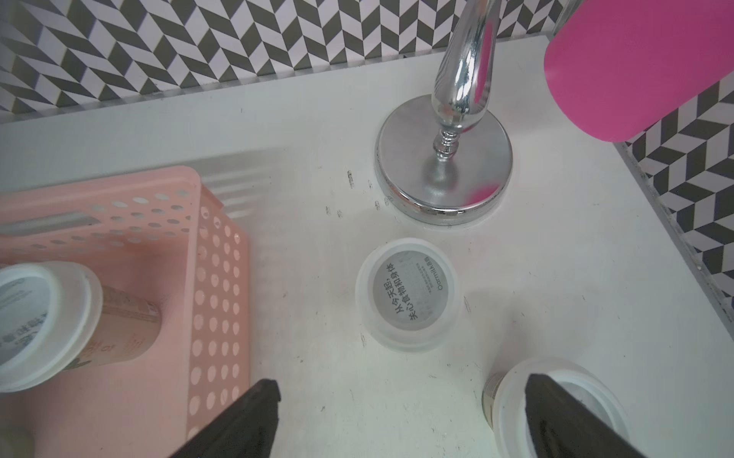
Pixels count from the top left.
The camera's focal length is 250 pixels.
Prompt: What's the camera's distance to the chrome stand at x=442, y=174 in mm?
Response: I'd say 265 mm.

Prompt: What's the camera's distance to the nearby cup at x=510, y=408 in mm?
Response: I'd say 148 mm.

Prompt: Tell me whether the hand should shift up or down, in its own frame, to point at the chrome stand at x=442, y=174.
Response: In the tool frame, pointing straight at the chrome stand at x=442, y=174 requires the gripper to move up.

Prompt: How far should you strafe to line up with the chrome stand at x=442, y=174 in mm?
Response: My estimate is 56 mm to the right.

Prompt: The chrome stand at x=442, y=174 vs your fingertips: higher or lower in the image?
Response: In the image, the chrome stand at x=442, y=174 appears higher than the fingertips.

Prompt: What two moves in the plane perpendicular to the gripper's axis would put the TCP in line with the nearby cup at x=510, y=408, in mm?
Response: The sideways and vertical offset from the gripper's axis to the nearby cup at x=510, y=408 is 70 mm to the right and 60 mm down.

